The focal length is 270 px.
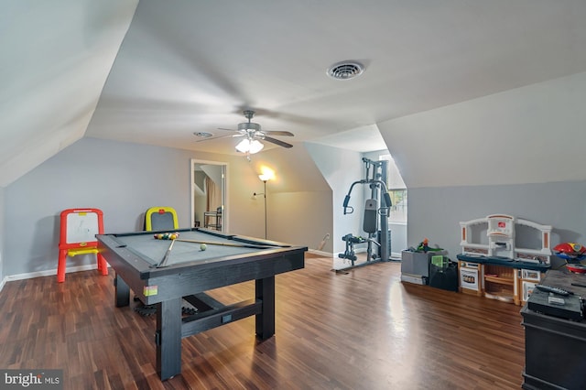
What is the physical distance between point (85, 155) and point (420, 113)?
5605 mm

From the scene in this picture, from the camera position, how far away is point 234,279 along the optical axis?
6.95ft

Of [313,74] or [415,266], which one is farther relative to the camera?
[415,266]

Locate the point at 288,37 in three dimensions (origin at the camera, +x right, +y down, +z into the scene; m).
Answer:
(-0.03, -1.11, 1.92)

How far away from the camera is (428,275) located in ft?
13.4

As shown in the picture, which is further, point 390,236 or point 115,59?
point 390,236

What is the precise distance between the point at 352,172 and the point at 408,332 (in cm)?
430

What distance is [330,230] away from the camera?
240 inches

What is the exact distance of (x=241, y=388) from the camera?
6.16 ft

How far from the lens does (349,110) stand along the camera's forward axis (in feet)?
11.5

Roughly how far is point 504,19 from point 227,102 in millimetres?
2559

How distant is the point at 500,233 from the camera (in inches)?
143

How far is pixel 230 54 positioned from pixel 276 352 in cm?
249

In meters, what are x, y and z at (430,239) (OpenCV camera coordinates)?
(2.27, 0.73, 4.47)

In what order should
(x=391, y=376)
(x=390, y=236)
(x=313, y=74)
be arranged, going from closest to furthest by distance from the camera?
(x=391, y=376), (x=313, y=74), (x=390, y=236)

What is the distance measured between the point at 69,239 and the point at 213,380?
418 centimetres

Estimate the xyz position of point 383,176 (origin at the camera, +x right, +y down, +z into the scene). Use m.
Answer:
(2.02, -0.42, 6.09)

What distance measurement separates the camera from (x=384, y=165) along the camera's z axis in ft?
19.9

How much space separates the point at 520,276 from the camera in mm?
3375

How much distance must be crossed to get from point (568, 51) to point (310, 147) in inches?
152

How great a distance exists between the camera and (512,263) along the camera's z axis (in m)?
3.44

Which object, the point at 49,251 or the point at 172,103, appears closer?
the point at 172,103

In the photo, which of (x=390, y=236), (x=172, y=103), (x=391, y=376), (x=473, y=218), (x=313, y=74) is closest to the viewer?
(x=391, y=376)
